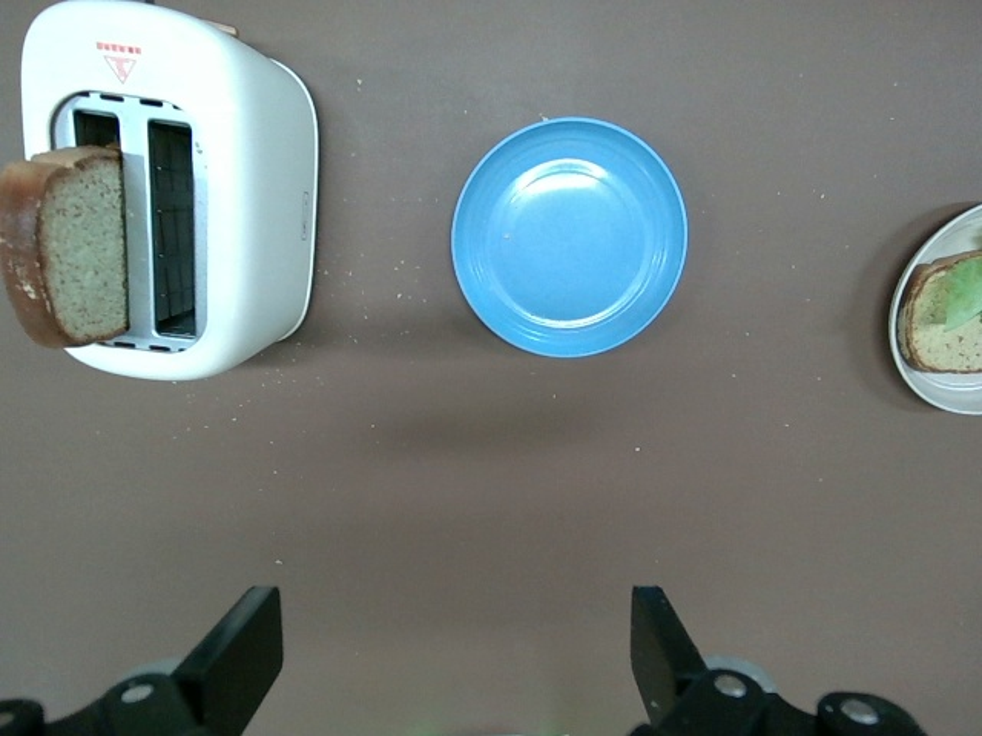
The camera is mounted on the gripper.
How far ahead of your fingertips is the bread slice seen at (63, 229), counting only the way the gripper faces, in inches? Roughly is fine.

6 in

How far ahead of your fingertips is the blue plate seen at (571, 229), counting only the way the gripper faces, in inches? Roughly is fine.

14 in

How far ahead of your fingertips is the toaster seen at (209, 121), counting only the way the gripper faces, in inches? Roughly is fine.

8 in

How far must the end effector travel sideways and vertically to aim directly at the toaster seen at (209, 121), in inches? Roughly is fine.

left 6 in, then up 8 in

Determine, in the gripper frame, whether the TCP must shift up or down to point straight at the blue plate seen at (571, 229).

up

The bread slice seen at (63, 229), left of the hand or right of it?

left

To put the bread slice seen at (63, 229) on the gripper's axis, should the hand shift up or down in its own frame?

up

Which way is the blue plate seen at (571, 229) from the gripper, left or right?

right

